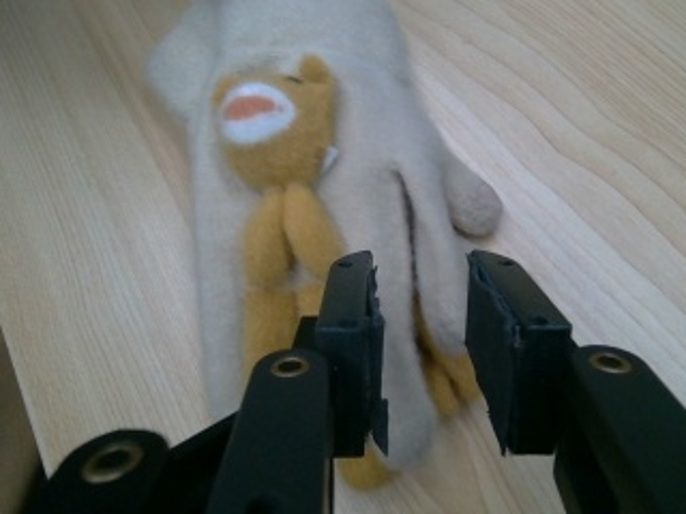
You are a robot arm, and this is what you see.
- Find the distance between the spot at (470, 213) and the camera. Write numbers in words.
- one hundred sixty-nine millimetres
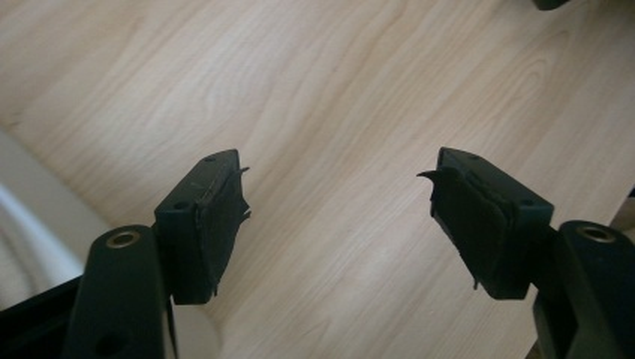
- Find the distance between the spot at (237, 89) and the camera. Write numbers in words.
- two hundred twenty-four millimetres
